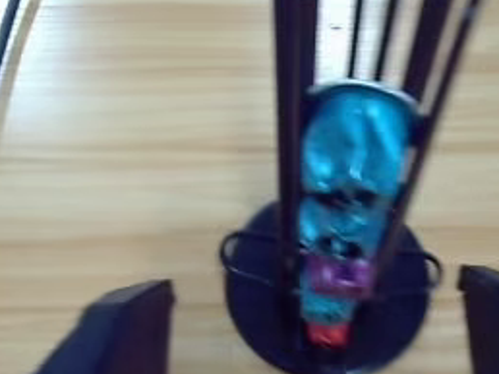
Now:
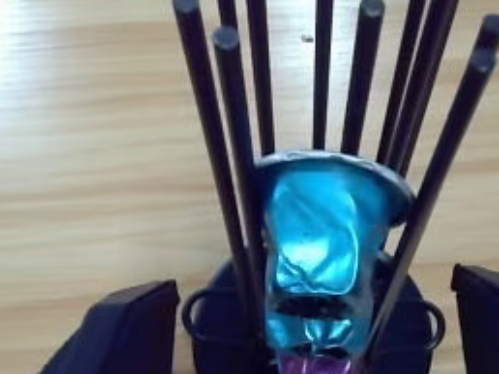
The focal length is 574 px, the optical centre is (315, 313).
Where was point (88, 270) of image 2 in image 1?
[136, 213]
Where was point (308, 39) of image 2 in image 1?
[336, 26]
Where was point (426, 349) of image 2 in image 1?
[426, 292]
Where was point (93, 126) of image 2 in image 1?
[145, 91]
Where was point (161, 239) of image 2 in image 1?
[200, 190]
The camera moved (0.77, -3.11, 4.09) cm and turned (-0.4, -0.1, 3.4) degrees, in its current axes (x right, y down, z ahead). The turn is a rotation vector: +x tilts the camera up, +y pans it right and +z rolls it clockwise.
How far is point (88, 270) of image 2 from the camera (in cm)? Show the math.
Match in image 1: (136, 213)
Lens distortion: small
Without the rotation = (136, 213) rotated by (0.4, 0.1, -3.4) degrees = (131, 220)
Shift in y = 220 - 270 = -50 px
Pixels from centre = 220 - 313 = -93 px
Depth = (focal length * move down - pixels from centre * move ahead) / shift = (574 * (-3.11) - (-93) * 4.09) / (-50) = (-1785.14 - (-380.37)) / (-50) = -1404.77 / (-50) = 28.1 cm
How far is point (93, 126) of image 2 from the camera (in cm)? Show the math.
Match in image 1: (145, 91)
Lens distortion: small
Without the rotation = (145, 91) rotated by (0.4, 0.1, -3.4) degrees = (133, 97)
Shift in x = 133 - 93 = 40 px
Pixels from centre = 133 - 315 = -182 px
Depth = (focal length * move right - pixels from centre * move ahead) / shift = (574 * 0.77 - (-182) * 4.09) / 40 = (441.98 - (-744.38)) / 40 = 1186.36 / 40 = 29.7 cm
